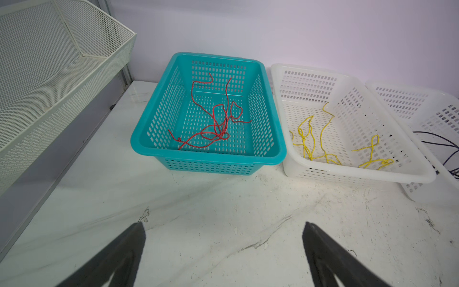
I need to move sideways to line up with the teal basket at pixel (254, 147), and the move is 2.9 in right.
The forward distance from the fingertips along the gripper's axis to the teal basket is 10.9 in.
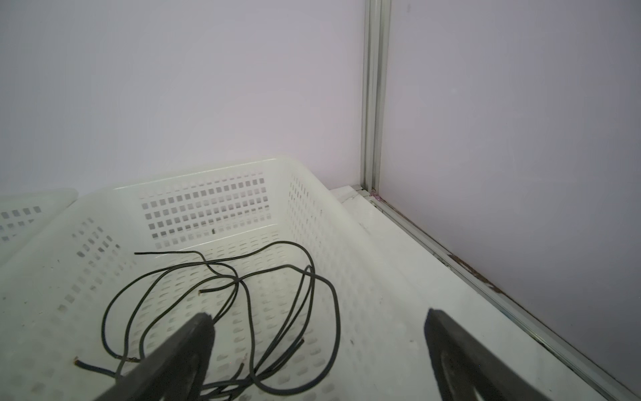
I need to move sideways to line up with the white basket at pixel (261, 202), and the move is 3.3 in left.
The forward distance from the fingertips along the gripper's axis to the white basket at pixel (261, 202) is 10.0 in.
